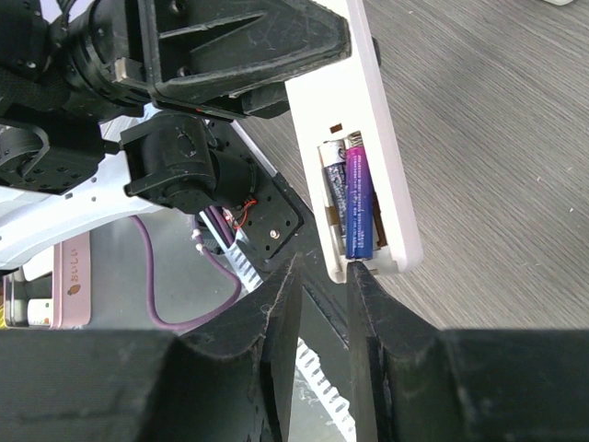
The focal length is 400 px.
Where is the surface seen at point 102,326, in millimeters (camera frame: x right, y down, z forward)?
(-313, 173, 681)

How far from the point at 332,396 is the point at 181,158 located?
27.9 centimetres

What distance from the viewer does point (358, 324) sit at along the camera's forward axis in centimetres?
9.5

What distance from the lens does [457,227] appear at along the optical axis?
1.125ft

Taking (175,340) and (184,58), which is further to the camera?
(184,58)

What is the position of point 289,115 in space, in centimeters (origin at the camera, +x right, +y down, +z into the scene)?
(-0.5, -12.2, 46.3)

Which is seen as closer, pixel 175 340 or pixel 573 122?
pixel 175 340

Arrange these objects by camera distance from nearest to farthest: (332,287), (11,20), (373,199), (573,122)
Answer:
1. (373,199)
2. (11,20)
3. (573,122)
4. (332,287)

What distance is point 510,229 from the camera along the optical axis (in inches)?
12.45

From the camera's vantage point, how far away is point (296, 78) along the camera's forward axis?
0.532 ft

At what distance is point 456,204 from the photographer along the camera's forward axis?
0.345 meters

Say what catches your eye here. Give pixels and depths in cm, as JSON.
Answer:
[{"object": "remote", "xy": [371, 110], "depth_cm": 14.4}, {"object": "purple-blue battery", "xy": [358, 198], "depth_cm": 14.7}]

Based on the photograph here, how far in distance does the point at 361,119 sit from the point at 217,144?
37.9 centimetres

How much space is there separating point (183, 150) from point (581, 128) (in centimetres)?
33.4

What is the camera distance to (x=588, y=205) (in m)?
0.284

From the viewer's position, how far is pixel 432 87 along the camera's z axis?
0.363 meters

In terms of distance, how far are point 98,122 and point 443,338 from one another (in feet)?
0.951

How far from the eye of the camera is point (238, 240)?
49.2 cm
